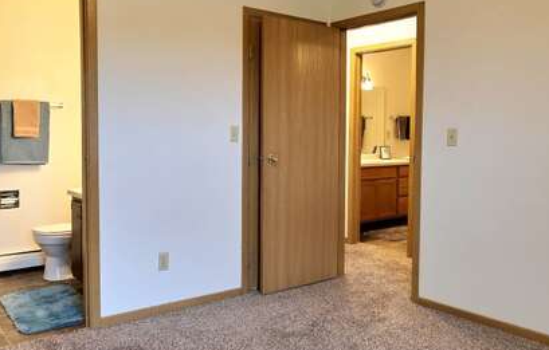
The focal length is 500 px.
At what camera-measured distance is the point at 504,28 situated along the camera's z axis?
2.81m

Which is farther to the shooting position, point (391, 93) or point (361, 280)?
point (391, 93)

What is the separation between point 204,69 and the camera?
322 cm

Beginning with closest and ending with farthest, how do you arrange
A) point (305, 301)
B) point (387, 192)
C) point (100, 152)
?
point (100, 152) < point (305, 301) < point (387, 192)

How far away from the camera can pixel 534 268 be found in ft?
9.09

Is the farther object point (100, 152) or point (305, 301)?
point (305, 301)

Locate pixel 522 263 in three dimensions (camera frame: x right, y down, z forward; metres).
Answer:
(1.40, 0.50, 2.82)

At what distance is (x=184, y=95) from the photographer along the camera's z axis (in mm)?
3143

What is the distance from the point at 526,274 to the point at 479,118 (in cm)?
92

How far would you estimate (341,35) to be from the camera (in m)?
3.83

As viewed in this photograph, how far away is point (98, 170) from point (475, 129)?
2.24m

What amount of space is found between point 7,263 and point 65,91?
1497 mm

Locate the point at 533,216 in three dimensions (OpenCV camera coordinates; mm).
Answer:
(1431, 227, 2752)

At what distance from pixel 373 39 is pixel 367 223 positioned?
2.00 meters

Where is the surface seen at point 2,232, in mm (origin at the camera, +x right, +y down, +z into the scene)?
(-2248, 472, 4119)

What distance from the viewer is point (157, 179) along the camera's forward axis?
3.08 meters

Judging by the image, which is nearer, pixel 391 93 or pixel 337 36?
pixel 337 36

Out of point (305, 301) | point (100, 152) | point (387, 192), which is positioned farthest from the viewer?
point (387, 192)

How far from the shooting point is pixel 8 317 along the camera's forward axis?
3.07 meters

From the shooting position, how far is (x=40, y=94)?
164 inches

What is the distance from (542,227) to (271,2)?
228 cm

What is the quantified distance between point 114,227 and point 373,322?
165 centimetres

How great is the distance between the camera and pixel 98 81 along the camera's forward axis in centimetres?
280
